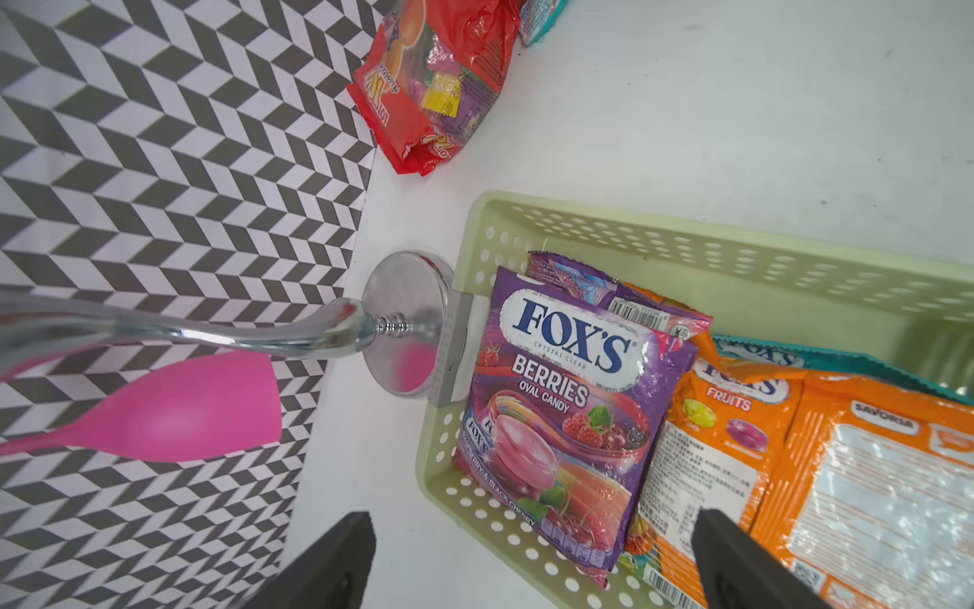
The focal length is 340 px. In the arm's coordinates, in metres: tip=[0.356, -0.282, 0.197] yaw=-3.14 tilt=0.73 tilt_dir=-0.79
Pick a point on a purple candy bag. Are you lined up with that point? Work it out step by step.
Purple candy bag: pixel (576, 375)
Where the gripper would land if lowered vertically: (620, 432)
Error right in the picture ≈ -0.024 m
Error up in the picture ≈ 0.027 m
Picture right, in the arm's axes = (cos(yaw), sin(yaw)) = (cos(-3.14), sin(-3.14)) = (-1.000, -0.002)
Picture up, in the arm's axes = (-sin(yaw), cos(yaw)) = (0.002, -1.000)
Move = error right * picture right + error up * picture up = -0.024 * (-1.000, -0.002) + 0.027 * (0.002, -1.000) = (0.024, -0.027) m
Goal = tip + move = (0.356, -0.282) + (0.024, -0.027) = (0.380, -0.309) m
Distance to move = sqrt(0.024^2 + (-0.027)^2) = 0.036 m
Lined up (within 0.02 m)? 0.036 >= 0.02, so no
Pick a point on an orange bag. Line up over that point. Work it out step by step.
Orange bag: pixel (864, 516)
Where the gripper would land if lowered vertically: (620, 432)
Error right in the picture ≈ 0.097 m
Error up in the picture ≈ -0.023 m
Picture right, in the arm's axes = (cos(yaw), sin(yaw)) = (cos(-3.14), sin(-3.14)) = (-1.000, -0.002)
Picture up, in the arm's axes = (-sin(yaw), cos(yaw)) = (0.002, -1.000)
Move = error right * picture right + error up * picture up = 0.097 * (-1.000, -0.002) + (-0.023) * (0.002, -1.000) = (-0.097, 0.023) m
Goal = tip + move = (0.356, -0.282) + (-0.097, 0.023) = (0.259, -0.259) m
Distance to move = sqrt((-0.097)^2 + 0.023^2) = 0.100 m
Lined up before the move (within 0.02 m)? 0.100 >= 0.02, so no
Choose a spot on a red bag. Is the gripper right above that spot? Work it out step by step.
Red bag: pixel (424, 90)
Where the gripper would land if lowered vertically: (620, 432)
Error right in the picture ≈ -0.156 m
Error up in the picture ≈ 0.237 m
Picture right, in the arm's axes = (cos(yaw), sin(yaw)) = (cos(-3.14), sin(-3.14)) = (-1.000, -0.002)
Picture up, in the arm's axes = (-sin(yaw), cos(yaw)) = (0.002, -1.000)
Move = error right * picture right + error up * picture up = -0.156 * (-1.000, -0.002) + 0.237 * (0.002, -1.000) = (0.156, -0.237) m
Goal = tip + move = (0.356, -0.282) + (0.156, -0.237) = (0.512, -0.519) m
Distance to move = sqrt(0.156^2 + (-0.237)^2) = 0.284 m
Lined up (within 0.02 m)? 0.284 >= 0.02, so no
